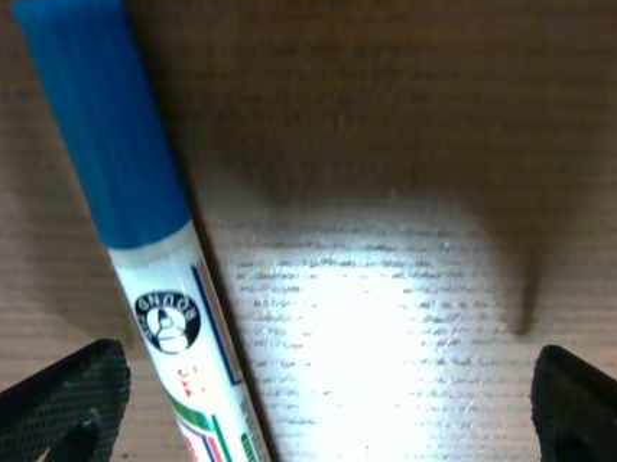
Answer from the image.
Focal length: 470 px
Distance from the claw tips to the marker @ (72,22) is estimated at 7 centimeters.
